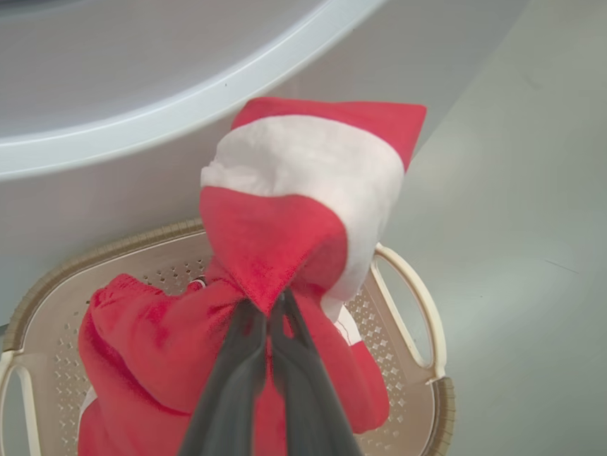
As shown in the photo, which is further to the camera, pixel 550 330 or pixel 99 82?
pixel 550 330

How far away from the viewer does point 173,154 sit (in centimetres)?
22.6

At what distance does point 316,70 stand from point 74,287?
0.794 ft

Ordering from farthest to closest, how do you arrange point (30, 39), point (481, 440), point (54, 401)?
point (481, 440) → point (54, 401) → point (30, 39)

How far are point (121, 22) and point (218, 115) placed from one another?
0.233ft

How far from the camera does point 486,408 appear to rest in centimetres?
41.0

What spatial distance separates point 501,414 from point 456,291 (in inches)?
6.07

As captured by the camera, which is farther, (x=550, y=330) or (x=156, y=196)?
(x=550, y=330)

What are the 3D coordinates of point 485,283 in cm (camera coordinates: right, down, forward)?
(25.0, 7.7, 49.7)

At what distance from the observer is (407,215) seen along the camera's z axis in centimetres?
51.9

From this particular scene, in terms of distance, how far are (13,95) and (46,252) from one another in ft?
0.43

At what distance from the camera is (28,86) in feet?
0.53

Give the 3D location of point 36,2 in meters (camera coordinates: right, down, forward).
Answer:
(-0.113, -0.097, 0.137)

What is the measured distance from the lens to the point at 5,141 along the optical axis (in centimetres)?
16.7

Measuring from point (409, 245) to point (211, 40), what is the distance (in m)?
0.39

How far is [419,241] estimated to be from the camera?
0.51 metres

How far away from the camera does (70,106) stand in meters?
0.18

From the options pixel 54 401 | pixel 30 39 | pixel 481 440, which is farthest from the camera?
pixel 481 440

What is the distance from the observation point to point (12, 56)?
14.8cm

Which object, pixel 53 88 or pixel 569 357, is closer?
pixel 53 88

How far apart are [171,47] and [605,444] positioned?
615mm

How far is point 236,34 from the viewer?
0.20m

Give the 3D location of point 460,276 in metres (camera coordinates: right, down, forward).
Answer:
(0.215, 0.068, 0.494)
